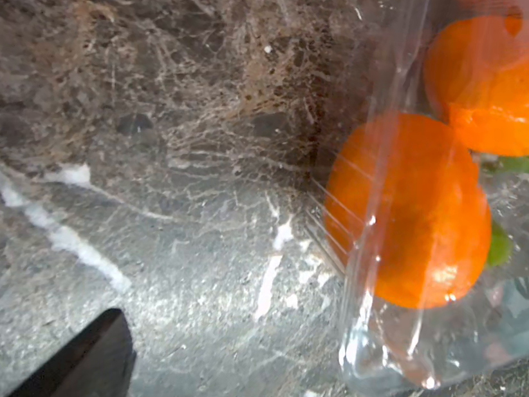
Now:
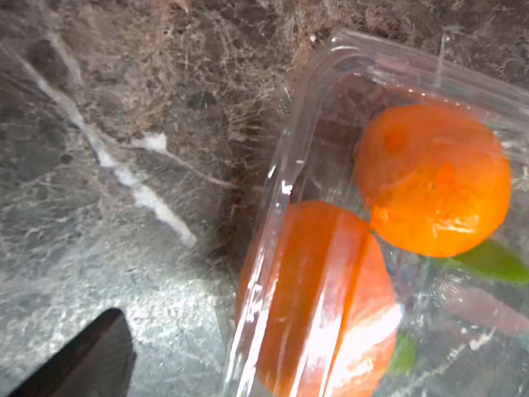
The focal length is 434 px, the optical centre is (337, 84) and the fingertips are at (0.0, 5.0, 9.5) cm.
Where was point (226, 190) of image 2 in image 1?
[166, 225]
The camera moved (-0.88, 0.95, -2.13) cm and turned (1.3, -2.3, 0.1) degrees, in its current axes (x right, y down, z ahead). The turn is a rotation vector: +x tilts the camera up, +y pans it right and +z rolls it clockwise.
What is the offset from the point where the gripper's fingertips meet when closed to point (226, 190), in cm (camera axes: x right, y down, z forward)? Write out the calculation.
Same point in image 1: (166, 225)
Lens distortion: small
Corrected for the turn = (166, 225) rotated by (-1.3, 2.3, -0.1) degrees = (185, 234)
Disparity in y = 234 - 190 = 44 px
Pixels from centre = 234 - 84 = 150 px
Depth = (focal length * move down - pixels from centre * move ahead) / disparity = (434 * 0.95 - 150 * (-2.13)) / 44 = (412.3 - (-319.5)) / 44 = 731.8 / 44 = 16.6 cm
Right of the camera ≈ -4.3 cm
Down from the camera ≈ 3.8 cm
From the fingertips = (right, down, depth) - fingertips = (-4.3, 3.8, 16.6) - (0.0, 5.0, 9.5) = (-4.3, -1.2, 7.1) cm
Would closing now pinch that exact spot? no
